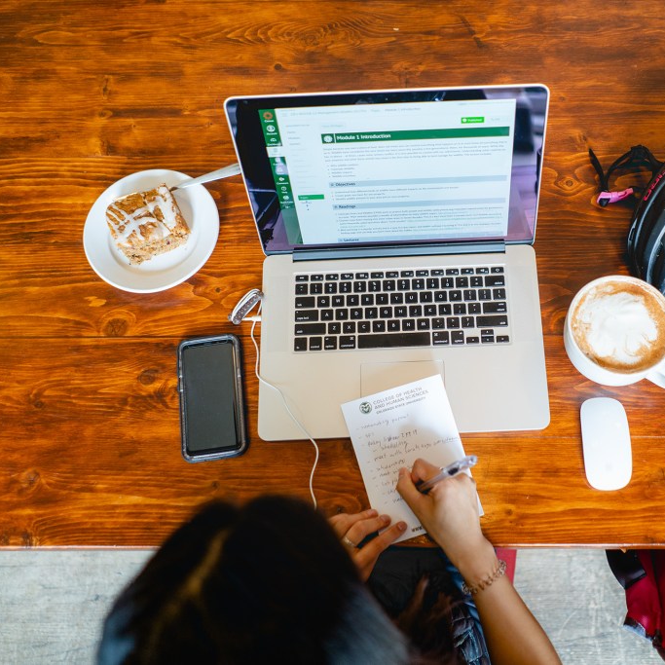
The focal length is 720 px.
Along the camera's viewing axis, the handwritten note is 87.7 cm out.
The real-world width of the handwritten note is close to 14.2 cm.
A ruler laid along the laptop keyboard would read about 26.6 cm.
